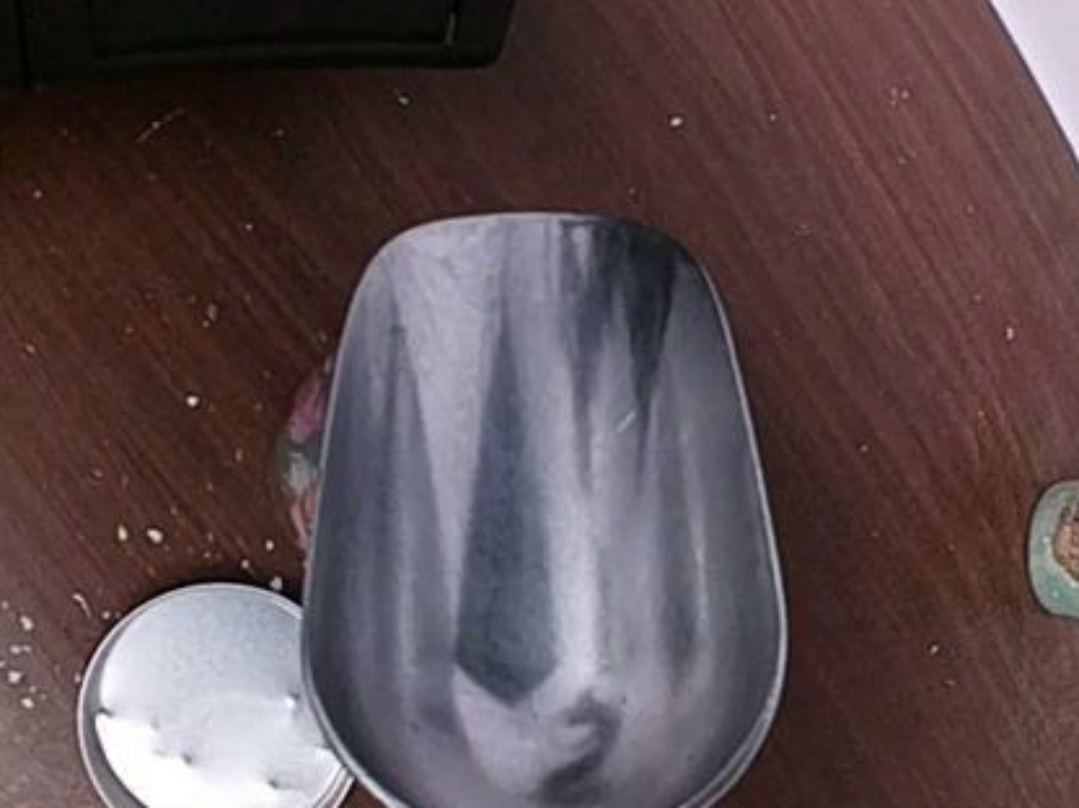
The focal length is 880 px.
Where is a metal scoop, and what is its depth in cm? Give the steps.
Location: (549, 620)
Edges: (304, 633), (782, 633)
Size in the image = 782 − 304 = 478 px
Actual size ≈ 5.7 cm
Depth = focal length × actual size / size in the image = 880 × 5.7 / 478 = 10.5 cm
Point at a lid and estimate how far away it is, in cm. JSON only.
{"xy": [208, 757], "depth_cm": 24.3}
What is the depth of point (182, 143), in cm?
25.4
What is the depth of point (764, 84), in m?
0.36
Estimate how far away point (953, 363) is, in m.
0.40
